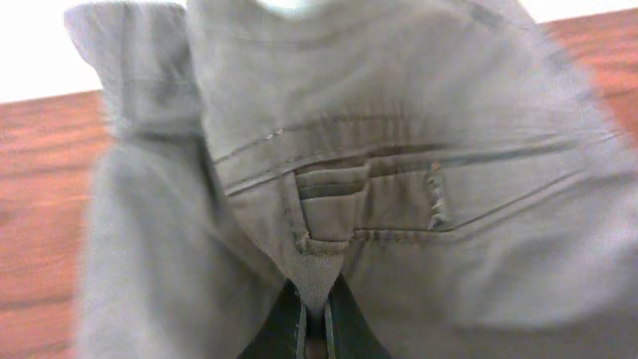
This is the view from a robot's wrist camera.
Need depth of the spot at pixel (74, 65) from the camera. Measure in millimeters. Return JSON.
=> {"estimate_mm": 175}
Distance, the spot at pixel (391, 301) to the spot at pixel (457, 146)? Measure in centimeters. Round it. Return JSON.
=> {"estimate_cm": 10}
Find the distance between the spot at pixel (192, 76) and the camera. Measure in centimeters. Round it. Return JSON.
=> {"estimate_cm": 18}
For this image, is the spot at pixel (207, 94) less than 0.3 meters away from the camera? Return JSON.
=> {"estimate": true}
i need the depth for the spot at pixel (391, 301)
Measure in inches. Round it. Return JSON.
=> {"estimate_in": 6}
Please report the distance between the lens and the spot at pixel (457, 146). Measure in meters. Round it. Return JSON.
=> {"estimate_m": 0.19}
